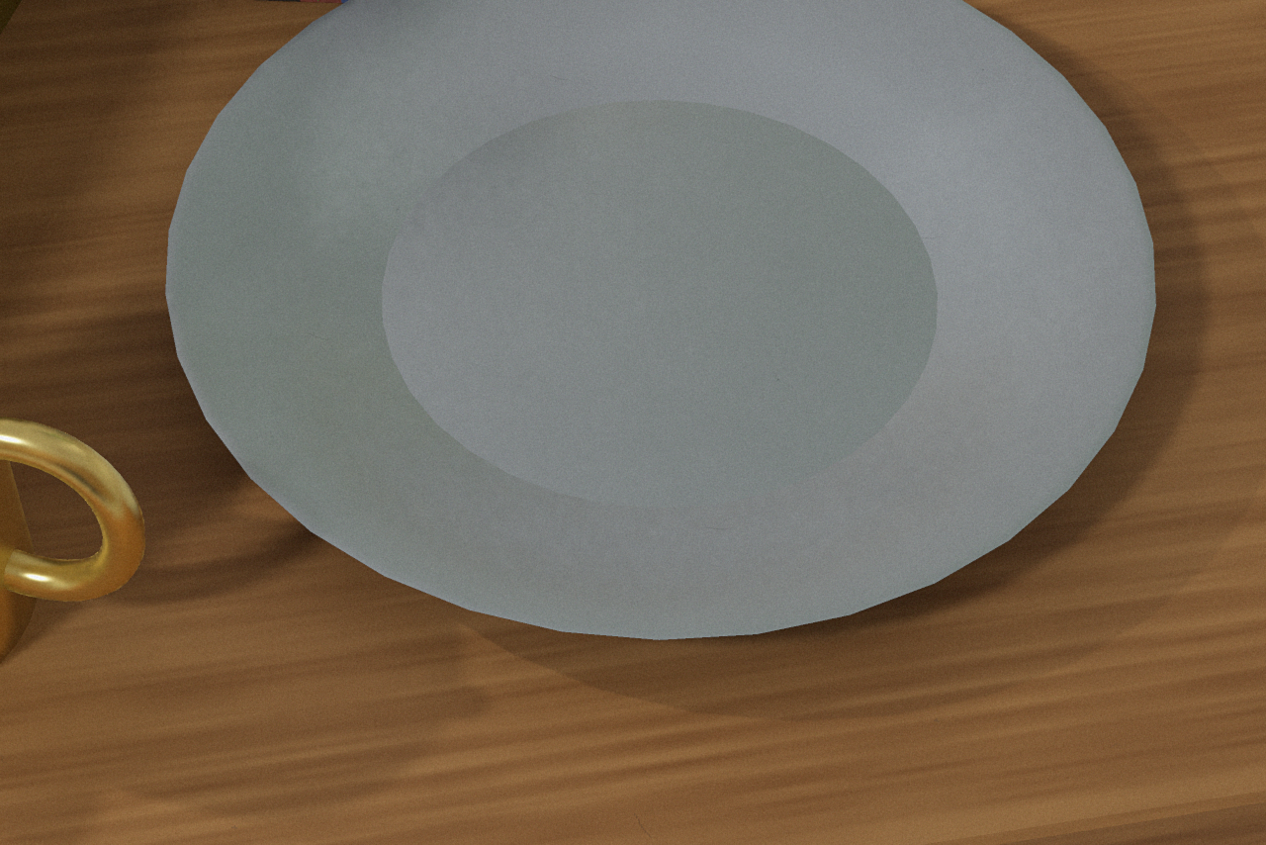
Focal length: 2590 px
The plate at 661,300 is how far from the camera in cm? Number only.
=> 70.7
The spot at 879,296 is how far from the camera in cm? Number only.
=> 70.8
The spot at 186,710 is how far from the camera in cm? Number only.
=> 62.4
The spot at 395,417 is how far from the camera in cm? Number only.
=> 67.6
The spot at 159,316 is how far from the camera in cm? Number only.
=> 70.7
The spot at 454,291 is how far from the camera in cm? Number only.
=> 70.8
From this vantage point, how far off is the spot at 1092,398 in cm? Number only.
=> 66.2
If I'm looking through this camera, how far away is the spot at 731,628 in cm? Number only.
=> 61.1
